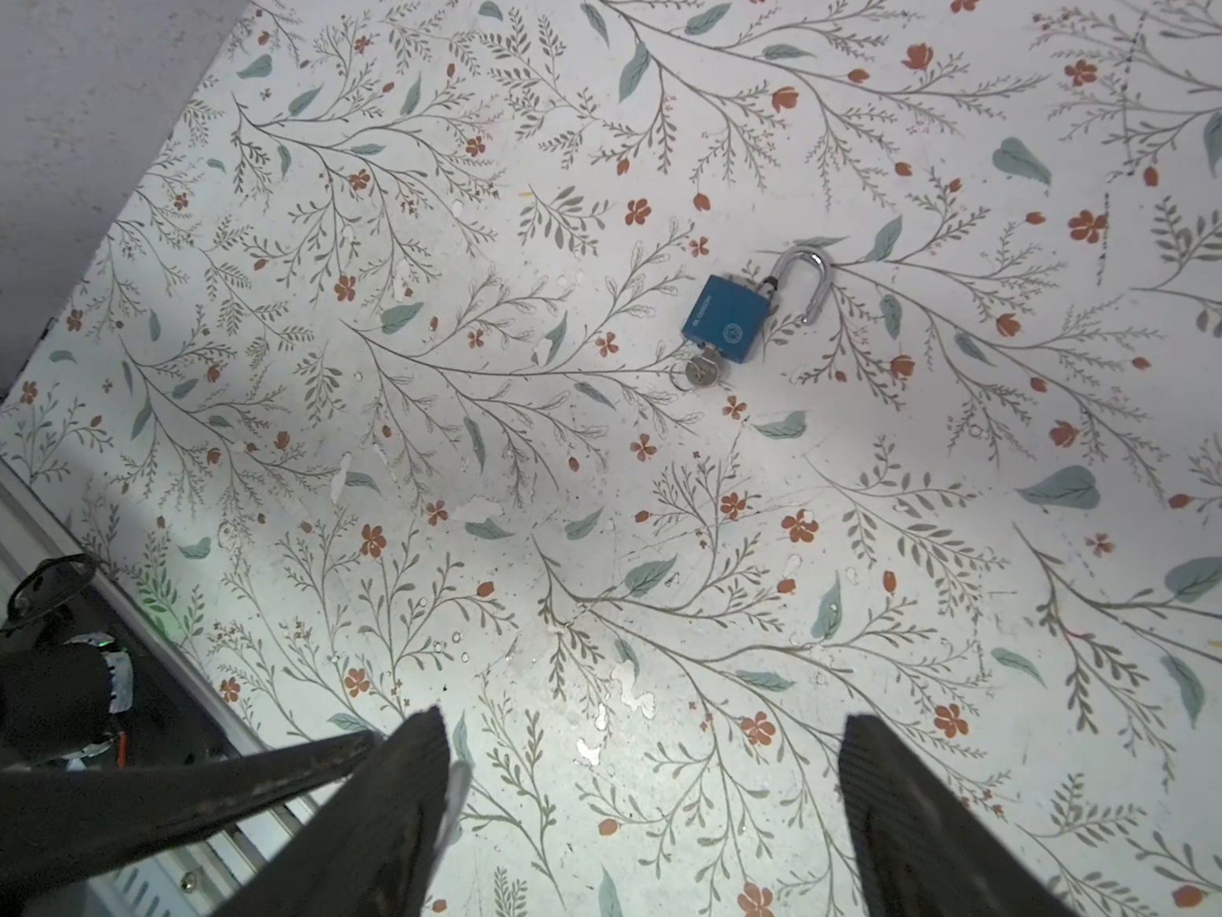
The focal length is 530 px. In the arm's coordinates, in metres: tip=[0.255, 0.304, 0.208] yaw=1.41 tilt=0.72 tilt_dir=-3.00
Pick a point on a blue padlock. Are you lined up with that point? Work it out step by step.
Blue padlock: at (726, 318)
Going straight down, the gripper lands at: (733, 628)
Gap right in the image ≈ 0.004 m
Gap up in the image ≈ 0.152 m
Image right, in the arm's axes = (cos(yaw), sin(yaw)) = (cos(1.41), sin(1.41)) = (0.160, 0.987)
Image up, in the arm's axes = (-sin(yaw), cos(yaw)) = (-0.987, 0.160)
Move = gap right * image right + gap up * image up = 0.004 * (0.160, 0.987) + 0.152 * (-0.987, 0.160) = (-0.149, 0.028) m
Target = tip + move = (0.255, 0.304) + (-0.149, 0.028) = (0.106, 0.332) m
Distance to move = sqrt((-0.149)^2 + 0.028^2) = 0.152 m
Lined up (within 0.02 m)? 0.152 >= 0.02, so no
